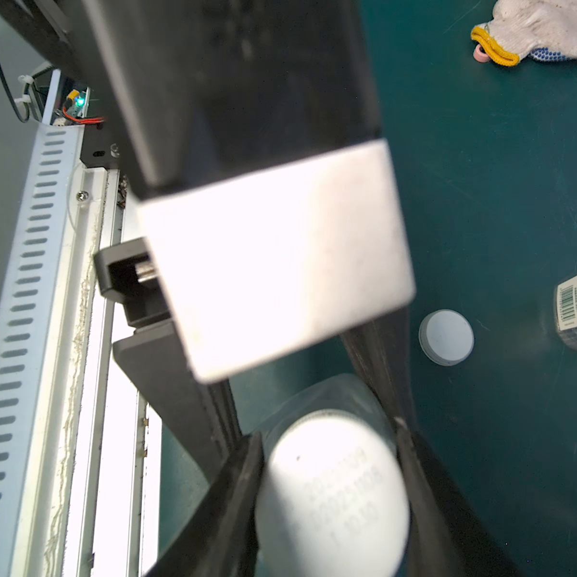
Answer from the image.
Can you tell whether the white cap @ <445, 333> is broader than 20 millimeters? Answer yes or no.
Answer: yes
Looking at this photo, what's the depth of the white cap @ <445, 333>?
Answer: 25.8 centimeters
